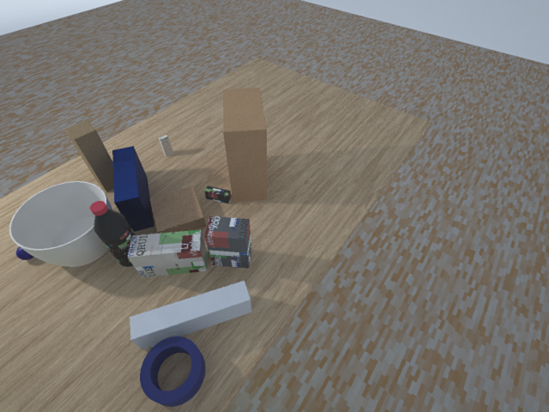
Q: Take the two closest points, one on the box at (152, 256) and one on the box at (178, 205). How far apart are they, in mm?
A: 47
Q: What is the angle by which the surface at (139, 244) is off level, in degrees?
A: 0
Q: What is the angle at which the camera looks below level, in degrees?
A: 50
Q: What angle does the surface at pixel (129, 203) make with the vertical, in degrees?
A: 1
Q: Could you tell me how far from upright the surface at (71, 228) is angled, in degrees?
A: 89
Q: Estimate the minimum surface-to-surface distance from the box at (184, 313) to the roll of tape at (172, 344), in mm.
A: 11
